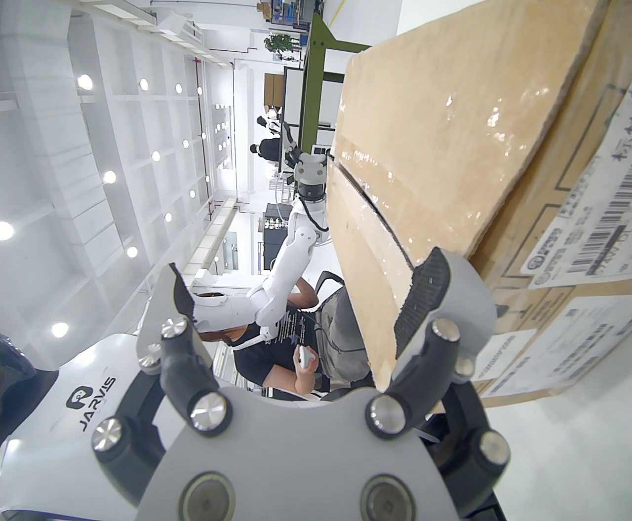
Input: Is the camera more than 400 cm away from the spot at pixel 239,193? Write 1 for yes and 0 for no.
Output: 1
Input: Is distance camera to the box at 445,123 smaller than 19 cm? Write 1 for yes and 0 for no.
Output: 1
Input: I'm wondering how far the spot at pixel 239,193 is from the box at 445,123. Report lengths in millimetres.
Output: 7146 mm
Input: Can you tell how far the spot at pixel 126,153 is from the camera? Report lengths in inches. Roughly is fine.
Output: 178 in
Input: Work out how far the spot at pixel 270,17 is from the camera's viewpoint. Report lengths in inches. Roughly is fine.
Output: 201 in
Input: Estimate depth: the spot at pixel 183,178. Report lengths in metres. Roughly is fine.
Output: 6.22 m
